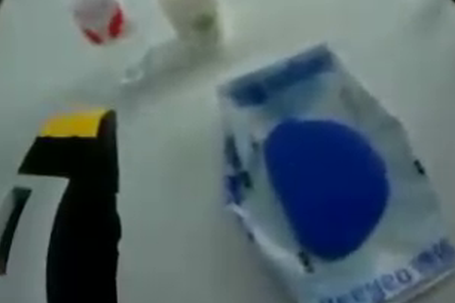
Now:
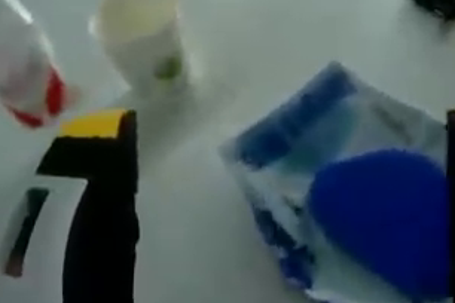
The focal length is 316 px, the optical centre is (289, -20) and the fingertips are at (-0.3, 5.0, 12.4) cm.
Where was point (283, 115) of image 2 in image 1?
[267, 73]
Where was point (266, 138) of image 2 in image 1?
[250, 87]
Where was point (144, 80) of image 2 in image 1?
[185, 29]
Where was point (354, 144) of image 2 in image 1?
[315, 111]
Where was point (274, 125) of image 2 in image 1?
[259, 79]
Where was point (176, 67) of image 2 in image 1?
[210, 24]
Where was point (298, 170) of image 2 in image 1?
[267, 117]
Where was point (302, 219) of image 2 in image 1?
[255, 153]
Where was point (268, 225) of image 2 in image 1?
[230, 149]
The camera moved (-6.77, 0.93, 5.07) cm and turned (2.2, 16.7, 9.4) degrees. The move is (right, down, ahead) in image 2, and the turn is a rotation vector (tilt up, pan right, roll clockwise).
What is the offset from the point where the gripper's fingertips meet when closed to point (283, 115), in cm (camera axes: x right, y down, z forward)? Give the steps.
Same point in image 1: (267, 73)
Lens distortion: small
Without the rotation = (267, 73) rotated by (-2.2, -16.7, -9.4) degrees = (188, 103)
Shift in x = 188 - 283 = -95 px
Pixels from centre = 188 - 289 = -101 px
Depth = (focal length * move right - pixels from centre * move ahead) / shift = (316 * (-6.77) - (-101) * 5.07) / (-95) = (-2139.32 - (-512.07)) / (-95) = -1627.25 / (-95) = 17.1 cm
Right of the camera ≈ -0.3 cm
Down from the camera ≈ 7.9 cm
From the fingertips = (right, down, depth) - fingertips = (-0.3, 7.9, 17.1) - (-0.3, 5.0, 12.4) = (0.0, 2.9, 4.7) cm
Between the fingers? no
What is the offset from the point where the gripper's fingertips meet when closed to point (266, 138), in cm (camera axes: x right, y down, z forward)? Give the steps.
Same point in image 1: (250, 87)
Lens distortion: significant, but it mostly cancels in the depth
Without the rotation = (250, 87) rotated by (-2.2, -16.7, -9.4) degrees = (171, 123)
Shift in x = 171 - 266 = -95 px
Pixels from centre = 171 - 289 = -118 px
Depth = (focal length * move right - pixels from centre * move ahead) / shift = (316 * (-6.77) - (-118) * 5.07) / (-95) = (-2139.32 - (-598.26)) / (-95) = -1541.06 / (-95) = 16.2 cm
Right of the camera ≈ -1.3 cm
Down from the camera ≈ 9.0 cm
From the fingertips = (right, down, depth) - fingertips = (-1.3, 9.0, 16.2) - (-0.3, 5.0, 12.4) = (-1.0, 4.0, 3.8) cm
Between the fingers? no
